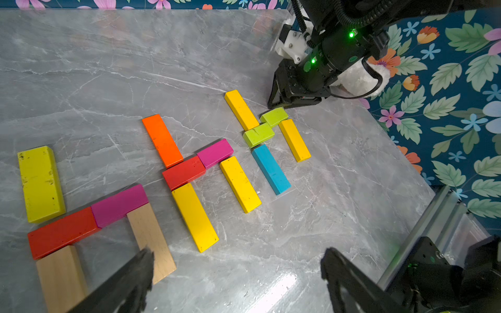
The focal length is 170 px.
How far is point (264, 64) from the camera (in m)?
0.465
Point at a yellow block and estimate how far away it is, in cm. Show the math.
Location: (242, 188)
Edge pixels: (232, 188), (248, 179)
Span in pixels = √((248 - 232)² + (188 - 179)²) = 18 px
True span ≈ 3.2 cm
Distance from the camera = focal length × true span / span in pixels = 170 × 3.2 / 18 = 30.2 cm
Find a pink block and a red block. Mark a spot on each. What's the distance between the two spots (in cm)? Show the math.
Pink block: at (112, 209), depth ≈ 22.6 cm
Red block: at (65, 232), depth ≈ 20.3 cm
Difference in the image plane ≈ 4.2 cm
Depth difference = 22.6 - 20.3 = 2.3 cm
Total distance = √(difference in the image plane² + depth difference²) = √(4.2² + 2.3²) = 4.8 cm
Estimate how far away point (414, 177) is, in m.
0.464
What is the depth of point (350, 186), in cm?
38.2
